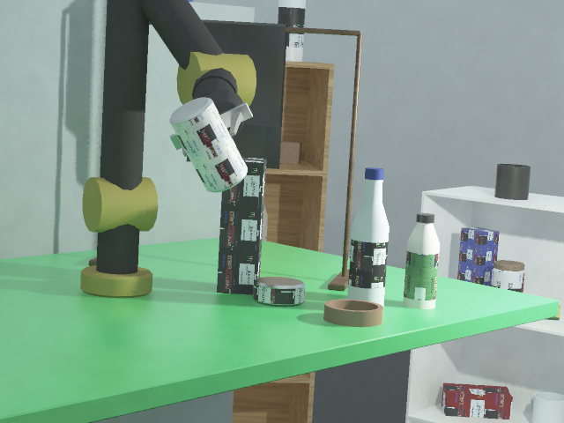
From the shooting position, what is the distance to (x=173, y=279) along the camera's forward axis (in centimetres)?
217.8

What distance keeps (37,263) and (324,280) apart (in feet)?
1.725

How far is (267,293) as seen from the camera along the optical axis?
6.560 ft

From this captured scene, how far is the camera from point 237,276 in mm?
2080

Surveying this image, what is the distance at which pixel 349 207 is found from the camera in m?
2.220

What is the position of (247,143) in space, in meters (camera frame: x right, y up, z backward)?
(-0.064, 0.125, -2.262)

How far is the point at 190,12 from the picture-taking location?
195.2 cm

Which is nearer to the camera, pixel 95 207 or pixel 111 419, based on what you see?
pixel 95 207

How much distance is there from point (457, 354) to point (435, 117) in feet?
8.993

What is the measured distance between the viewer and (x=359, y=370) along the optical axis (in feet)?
15.650

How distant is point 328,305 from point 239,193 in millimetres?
269

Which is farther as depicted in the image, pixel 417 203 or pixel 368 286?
pixel 417 203

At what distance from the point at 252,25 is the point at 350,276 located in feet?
1.687

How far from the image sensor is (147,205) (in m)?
2.007

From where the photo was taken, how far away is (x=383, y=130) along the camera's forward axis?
6.131 meters

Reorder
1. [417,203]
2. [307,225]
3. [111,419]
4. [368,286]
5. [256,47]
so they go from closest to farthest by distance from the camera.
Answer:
[368,286], [256,47], [111,419], [307,225], [417,203]

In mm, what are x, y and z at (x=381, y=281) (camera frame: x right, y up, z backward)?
(160, -113, -1995)
